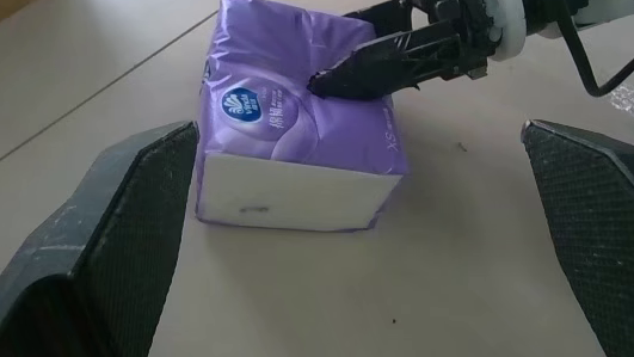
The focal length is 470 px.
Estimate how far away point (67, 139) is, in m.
0.267
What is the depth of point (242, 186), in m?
0.215
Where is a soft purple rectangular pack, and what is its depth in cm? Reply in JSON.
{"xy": [289, 158], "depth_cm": 20.5}
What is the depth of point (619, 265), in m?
0.070
